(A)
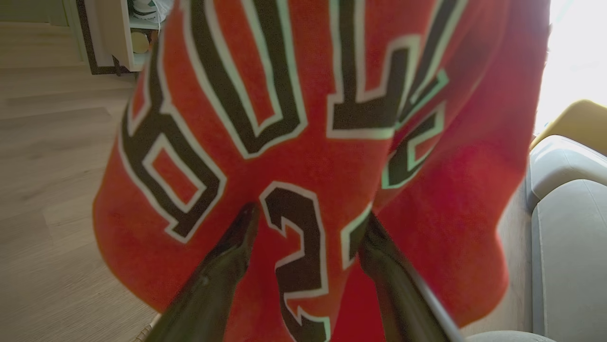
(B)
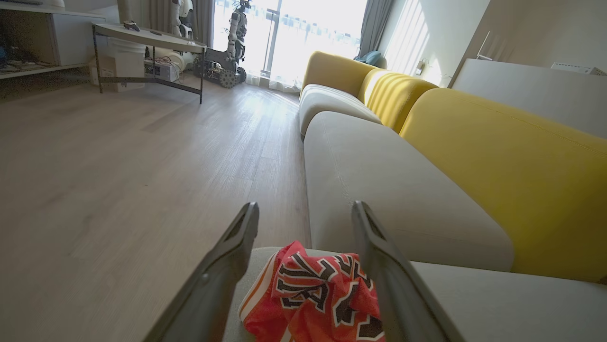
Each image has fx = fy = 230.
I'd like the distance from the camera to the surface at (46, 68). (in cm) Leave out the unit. 150.8
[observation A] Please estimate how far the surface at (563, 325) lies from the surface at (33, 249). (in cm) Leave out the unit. 131.4
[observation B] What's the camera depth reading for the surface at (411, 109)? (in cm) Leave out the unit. 157.2
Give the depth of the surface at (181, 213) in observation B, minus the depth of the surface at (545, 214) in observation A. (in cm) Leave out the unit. -17.6
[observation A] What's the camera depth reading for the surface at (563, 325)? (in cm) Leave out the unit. 58.6
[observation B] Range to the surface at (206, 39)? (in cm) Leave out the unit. 326.7
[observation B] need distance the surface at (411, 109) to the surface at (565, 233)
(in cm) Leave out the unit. 112.9
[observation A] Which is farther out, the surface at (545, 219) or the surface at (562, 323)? surface at (545, 219)
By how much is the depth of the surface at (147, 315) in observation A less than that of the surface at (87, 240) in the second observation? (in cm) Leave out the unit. 24.0
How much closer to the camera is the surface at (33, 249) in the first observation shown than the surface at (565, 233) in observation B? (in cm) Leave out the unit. 9.0
